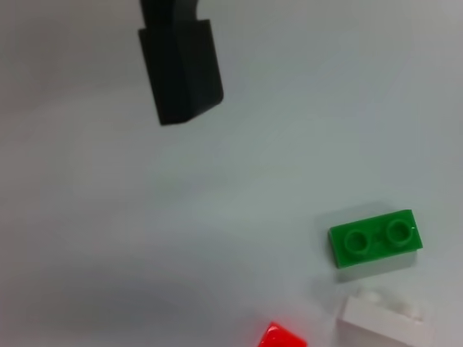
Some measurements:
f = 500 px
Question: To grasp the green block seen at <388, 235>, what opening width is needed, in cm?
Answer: 1.5cm

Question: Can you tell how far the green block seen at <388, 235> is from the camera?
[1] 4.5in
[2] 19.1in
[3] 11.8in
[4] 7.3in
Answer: 4

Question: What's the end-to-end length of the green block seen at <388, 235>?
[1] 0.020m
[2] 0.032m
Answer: 2

